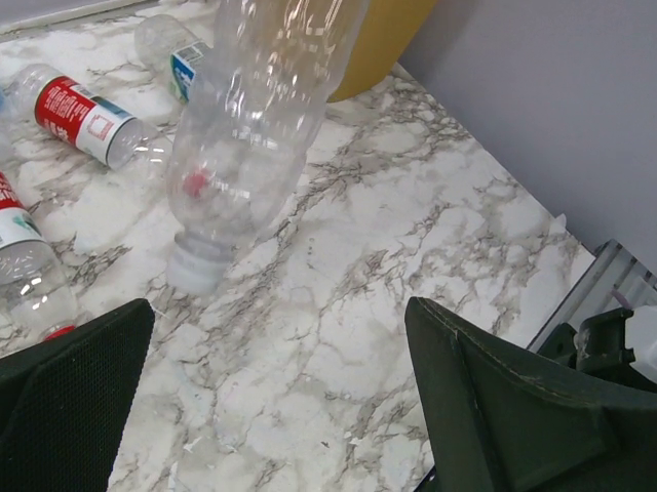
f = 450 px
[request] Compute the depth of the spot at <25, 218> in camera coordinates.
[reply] 38.7 cm, roughly.
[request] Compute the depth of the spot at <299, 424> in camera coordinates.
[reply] 43.8 cm, roughly.
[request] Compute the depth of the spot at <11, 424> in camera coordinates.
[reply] 7.0 cm, roughly.
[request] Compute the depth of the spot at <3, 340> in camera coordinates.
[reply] 38.0 cm, roughly.
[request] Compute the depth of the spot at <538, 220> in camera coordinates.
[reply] 70.5 cm, roughly.
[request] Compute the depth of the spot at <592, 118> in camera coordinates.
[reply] 66.4 cm, roughly.
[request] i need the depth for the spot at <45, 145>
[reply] Roughly 48.2 cm.
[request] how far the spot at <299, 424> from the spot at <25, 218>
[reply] About 32.4 cm apart.
